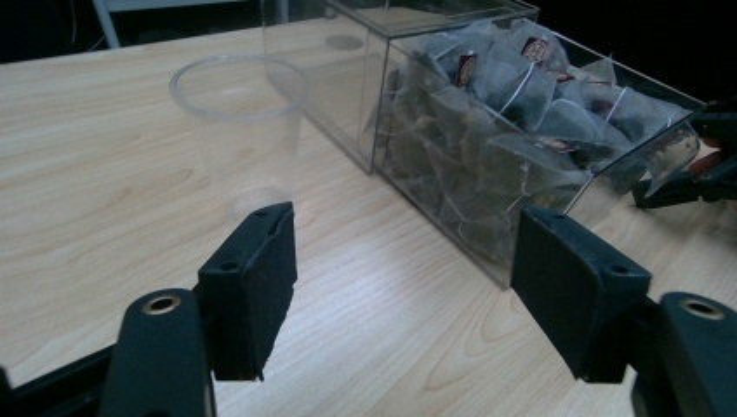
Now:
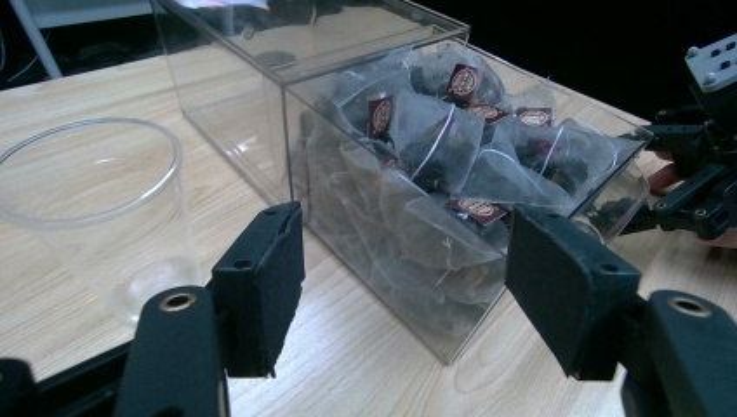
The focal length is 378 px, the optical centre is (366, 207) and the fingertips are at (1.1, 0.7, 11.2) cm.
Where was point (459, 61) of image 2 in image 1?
[532, 35]
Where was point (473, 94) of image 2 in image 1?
[543, 63]
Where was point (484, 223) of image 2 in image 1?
[559, 151]
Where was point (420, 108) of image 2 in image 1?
[502, 65]
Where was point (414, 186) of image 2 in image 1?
[502, 120]
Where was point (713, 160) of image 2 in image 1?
out of view
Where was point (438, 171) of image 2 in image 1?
[518, 113]
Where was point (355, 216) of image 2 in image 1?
[435, 157]
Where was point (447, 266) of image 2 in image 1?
[520, 192]
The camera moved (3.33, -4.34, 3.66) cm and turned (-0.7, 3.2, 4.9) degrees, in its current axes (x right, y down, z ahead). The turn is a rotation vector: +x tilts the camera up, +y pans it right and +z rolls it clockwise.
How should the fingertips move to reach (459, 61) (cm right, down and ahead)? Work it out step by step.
In image 1: (532, 35)
Lens distortion: small
Corrected for the turn = (532, 35) rotated by (0.7, -3.2, -4.9) degrees = (493, 21)
Shift in y = 21 − 61 = -40 px
Pixels from centre = 21 − 207 = -186 px
Depth = (focal length × move down − pixels from centre × move ahead) / shift = (378 × (-4.34) − (-186) × 3.66) / (-40) = (-1640.52 − (-680.76)) / (-40) = -959.76 / (-40) = 24.0 cm
Right of the camera = (x − centre x) × depth / focal length = (459 − 366) × 24.0 / 378 = 5.9 cm
Down from the camera = (y − centre y) × depth / focal length = (61 − 207) × 24.0 / 378 = -9.3 cm
From the fingertips = (right, down, depth) − fingertips = (5.9, -9.3, 24.0) − (1.1, 0.7, 11.2) = (4.8, -10.0, 12.8) cm
Between the fingers? no
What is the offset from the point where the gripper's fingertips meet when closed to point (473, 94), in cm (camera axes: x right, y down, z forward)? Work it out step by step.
In image 1: (543, 63)
Lens distortion: small
Corrected for the turn = (543, 63) rotated by (0.7, -3.2, -4.9) degrees = (506, 48)
Shift in y = 48 − 94 = -46 px
Pixels from centre = 48 − 207 = -159 px
Depth = (focal length × move down − pixels from centre × move ahead) / shift = (378 × (-4.34) − (-159) × 3.66) / (-46) = (-1640.52 − (-581.94)) / (-46) = -1058.58 / (-46) = 23.0 cm
Right of the camera = (x − centre x) × depth / focal length = (473 − 366) × 23.0 / 378 = 6.5 cm
Down from the camera = (y − centre y) × depth / focal length = (94 − 207) × 23.0 / 378 = -6.9 cm
From the fingertips = (right, down, depth) − fingertips = (6.5, -6.9, 23.0) − (1.1, 0.7, 11.2) = (5.4, -7.6, 11.8) cm
Between the fingers? no
